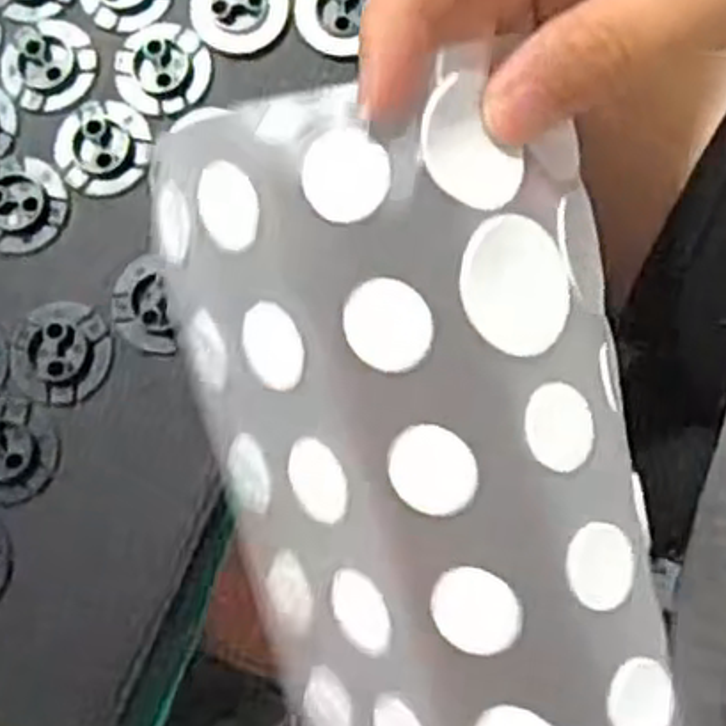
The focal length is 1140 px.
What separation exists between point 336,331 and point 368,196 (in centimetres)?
2.8

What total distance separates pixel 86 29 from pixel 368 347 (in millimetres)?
168

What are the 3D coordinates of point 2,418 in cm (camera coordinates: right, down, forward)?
(-9.8, 1.5, 32.2)

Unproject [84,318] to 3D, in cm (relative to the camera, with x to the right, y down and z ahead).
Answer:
(-7.8, -1.3, 32.5)

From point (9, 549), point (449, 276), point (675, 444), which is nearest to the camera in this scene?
point (449, 276)

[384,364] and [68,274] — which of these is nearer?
[384,364]

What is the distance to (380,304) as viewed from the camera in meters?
0.226

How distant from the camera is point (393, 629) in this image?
0.251 meters

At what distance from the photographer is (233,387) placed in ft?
0.866

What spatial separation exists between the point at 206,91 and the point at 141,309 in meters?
0.067

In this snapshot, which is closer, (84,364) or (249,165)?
(249,165)

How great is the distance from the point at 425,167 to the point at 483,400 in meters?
0.048

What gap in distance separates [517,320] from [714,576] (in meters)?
0.241

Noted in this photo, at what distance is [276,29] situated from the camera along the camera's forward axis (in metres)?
0.332

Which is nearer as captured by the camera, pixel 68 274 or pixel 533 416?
pixel 533 416

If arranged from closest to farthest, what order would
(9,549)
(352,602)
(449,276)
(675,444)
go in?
(449,276) → (352,602) → (9,549) → (675,444)

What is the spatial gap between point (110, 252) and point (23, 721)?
0.417 ft

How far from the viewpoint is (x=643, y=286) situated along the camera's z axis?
1.750ft

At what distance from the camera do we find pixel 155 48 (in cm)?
33.3

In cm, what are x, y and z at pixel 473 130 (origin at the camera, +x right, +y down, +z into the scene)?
(2.2, -4.7, 22.8)

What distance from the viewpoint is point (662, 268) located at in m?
0.531

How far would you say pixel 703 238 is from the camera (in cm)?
52.2

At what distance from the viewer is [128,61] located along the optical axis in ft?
1.097
